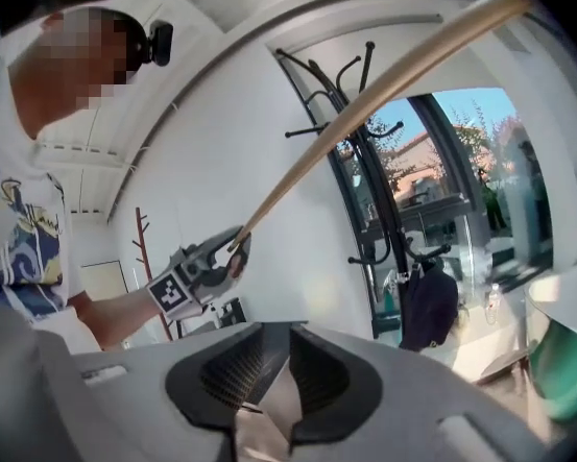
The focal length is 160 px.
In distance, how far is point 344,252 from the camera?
0.655 meters

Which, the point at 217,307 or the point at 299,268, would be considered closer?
the point at 299,268

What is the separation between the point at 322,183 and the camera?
683mm

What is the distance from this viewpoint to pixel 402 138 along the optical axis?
2.662ft

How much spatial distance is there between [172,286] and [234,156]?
34.02 inches

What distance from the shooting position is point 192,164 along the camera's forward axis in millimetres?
997

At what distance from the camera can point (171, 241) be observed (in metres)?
1.107

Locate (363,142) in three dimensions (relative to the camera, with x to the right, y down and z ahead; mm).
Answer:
(200, -237, 377)

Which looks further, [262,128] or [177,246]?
[177,246]

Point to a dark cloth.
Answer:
(428, 299)

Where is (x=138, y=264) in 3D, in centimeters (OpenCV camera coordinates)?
(-190.8, 39.0, 148.4)

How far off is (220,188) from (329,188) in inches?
24.66

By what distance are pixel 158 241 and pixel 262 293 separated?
117.9 centimetres

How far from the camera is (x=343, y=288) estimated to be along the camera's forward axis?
65.5 cm

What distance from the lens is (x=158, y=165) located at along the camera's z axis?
1218mm

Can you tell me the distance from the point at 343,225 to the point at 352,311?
0.386 m

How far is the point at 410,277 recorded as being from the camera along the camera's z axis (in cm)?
31.6

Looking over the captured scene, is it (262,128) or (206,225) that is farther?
(206,225)
